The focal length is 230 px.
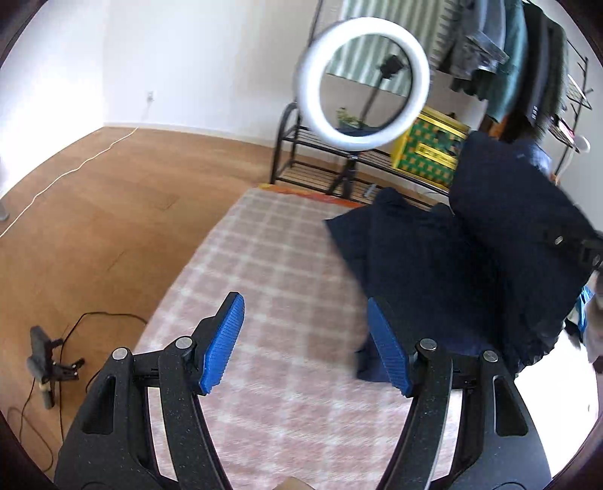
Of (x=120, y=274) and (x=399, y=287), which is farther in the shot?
(x=120, y=274)

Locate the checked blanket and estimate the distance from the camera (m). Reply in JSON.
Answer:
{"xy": [264, 271], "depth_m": 0.283}

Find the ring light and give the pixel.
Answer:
(366, 85)

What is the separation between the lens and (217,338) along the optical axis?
0.074 m

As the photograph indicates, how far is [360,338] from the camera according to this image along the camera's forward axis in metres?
0.229

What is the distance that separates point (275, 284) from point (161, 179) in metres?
0.969

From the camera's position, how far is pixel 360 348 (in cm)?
21.9

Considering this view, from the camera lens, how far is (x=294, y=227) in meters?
0.358

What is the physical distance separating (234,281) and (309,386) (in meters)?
0.146

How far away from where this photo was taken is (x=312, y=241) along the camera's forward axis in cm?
33.9

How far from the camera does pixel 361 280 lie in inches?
10.33

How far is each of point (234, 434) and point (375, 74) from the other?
894mm

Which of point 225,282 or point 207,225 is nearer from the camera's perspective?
point 225,282

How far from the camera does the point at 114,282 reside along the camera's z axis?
1.706 ft

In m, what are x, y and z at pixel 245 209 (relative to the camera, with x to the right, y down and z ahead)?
(-0.094, -0.053, 0.376)

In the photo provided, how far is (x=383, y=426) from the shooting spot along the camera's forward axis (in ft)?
0.517

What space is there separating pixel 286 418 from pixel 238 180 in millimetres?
1003

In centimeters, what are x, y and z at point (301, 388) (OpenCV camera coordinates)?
(-0.1, 13.3, 18.3)

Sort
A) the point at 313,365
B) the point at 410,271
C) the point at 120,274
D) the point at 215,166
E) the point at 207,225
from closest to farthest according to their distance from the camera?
1. the point at 313,365
2. the point at 410,271
3. the point at 120,274
4. the point at 207,225
5. the point at 215,166
